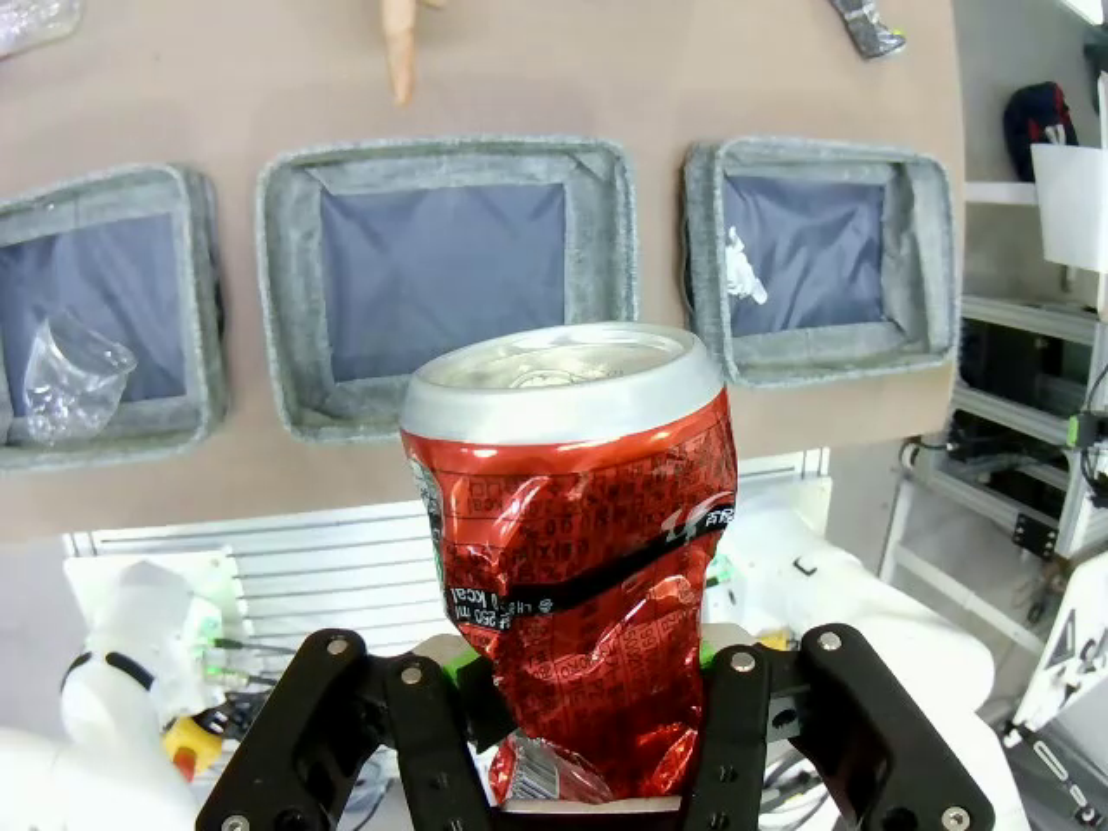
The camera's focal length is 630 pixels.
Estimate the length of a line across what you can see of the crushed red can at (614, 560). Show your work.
Real size ≈ 5.2 cm
Edges: (442, 585), (716, 546)
Size in pixels = √((716 - 442)² + (585 - 546)²) = 277 px
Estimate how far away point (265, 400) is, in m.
0.510
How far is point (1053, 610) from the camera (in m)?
2.477
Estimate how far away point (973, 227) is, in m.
1.700
